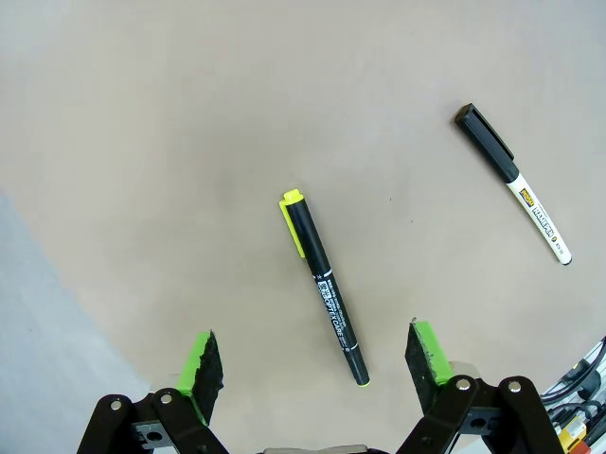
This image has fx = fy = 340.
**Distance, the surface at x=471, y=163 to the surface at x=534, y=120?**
5.8 cm

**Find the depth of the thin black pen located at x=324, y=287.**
18.5 cm

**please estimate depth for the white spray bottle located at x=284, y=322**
no white spray bottle in this image

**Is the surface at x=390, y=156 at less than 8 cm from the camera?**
nope

